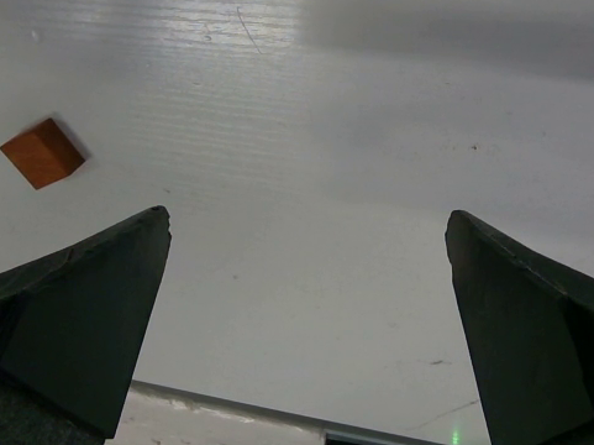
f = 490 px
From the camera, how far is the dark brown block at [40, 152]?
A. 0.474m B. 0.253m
B.

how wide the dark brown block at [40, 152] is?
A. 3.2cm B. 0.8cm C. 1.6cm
A.

